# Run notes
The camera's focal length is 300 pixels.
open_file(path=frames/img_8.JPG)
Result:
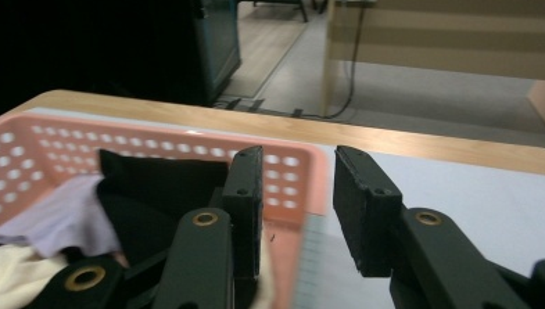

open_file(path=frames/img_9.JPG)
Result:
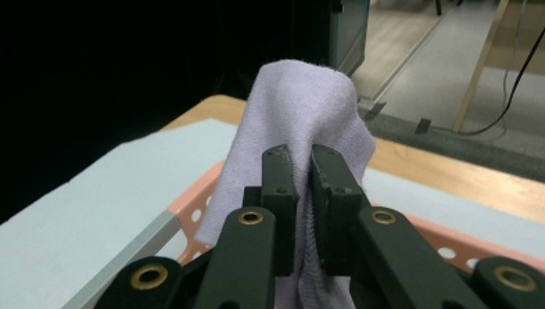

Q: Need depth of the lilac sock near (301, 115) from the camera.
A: 11.2 cm
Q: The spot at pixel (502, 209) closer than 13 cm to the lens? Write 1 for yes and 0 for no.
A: 0
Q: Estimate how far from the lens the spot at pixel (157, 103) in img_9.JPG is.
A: 125.7 cm
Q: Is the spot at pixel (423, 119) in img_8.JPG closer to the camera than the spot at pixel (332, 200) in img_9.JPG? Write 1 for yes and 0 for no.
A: 0
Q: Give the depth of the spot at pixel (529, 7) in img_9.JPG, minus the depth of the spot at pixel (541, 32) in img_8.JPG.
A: -16.2 cm
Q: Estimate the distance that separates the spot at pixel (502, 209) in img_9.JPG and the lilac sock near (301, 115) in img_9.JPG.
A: 28.4 cm
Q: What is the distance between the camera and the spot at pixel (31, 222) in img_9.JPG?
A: 34.1 cm
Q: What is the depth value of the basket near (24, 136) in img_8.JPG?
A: 28.1 cm
